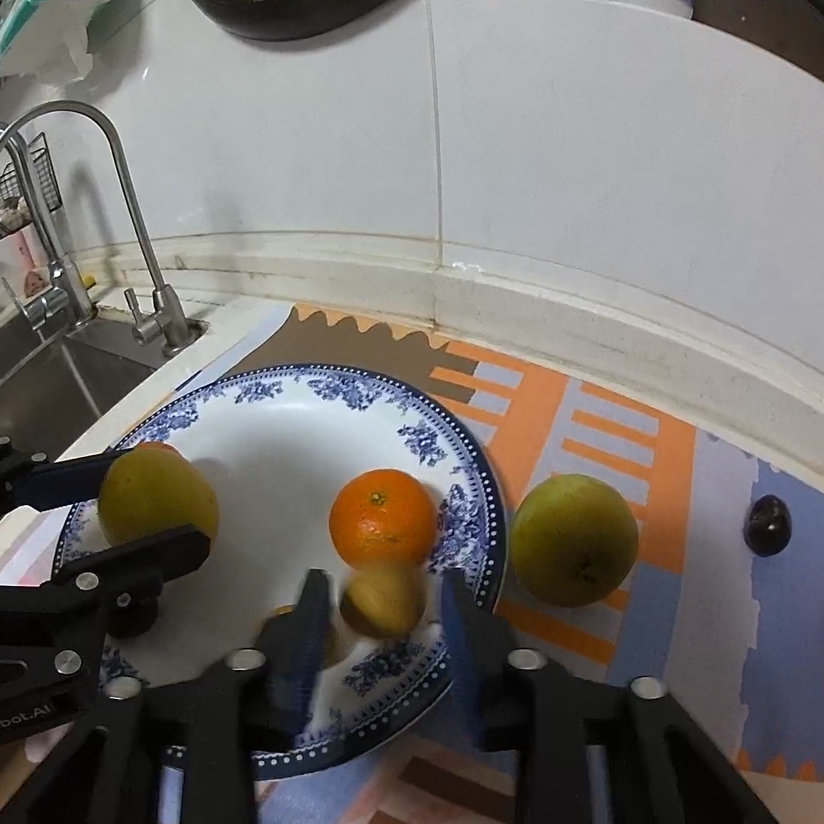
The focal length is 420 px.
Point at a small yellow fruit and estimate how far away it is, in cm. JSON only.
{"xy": [385, 599], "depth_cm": 10.4}
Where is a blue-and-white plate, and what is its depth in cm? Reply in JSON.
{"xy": [270, 393], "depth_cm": 23.7}
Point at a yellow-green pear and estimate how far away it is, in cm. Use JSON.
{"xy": [158, 495], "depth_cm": 12.9}
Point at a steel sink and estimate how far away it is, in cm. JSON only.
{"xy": [39, 380], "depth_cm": 36.2}
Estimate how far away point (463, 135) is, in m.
0.192
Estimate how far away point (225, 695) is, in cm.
6.5
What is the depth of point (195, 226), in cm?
35.4
